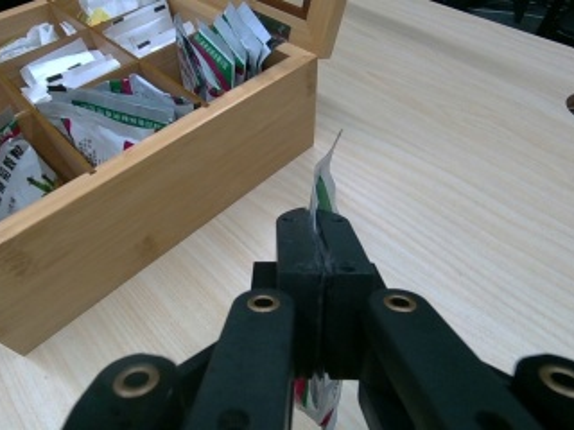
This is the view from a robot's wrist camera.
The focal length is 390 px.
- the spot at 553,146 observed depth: 0.298 meters.
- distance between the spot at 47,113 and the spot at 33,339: 0.125 meters.
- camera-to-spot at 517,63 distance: 0.371 meters.
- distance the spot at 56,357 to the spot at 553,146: 0.360 meters.
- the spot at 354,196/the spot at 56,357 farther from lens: The spot at 354,196.
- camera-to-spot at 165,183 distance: 0.209 meters.
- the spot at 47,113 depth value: 0.218 meters.
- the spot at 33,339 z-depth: 0.200 meters.
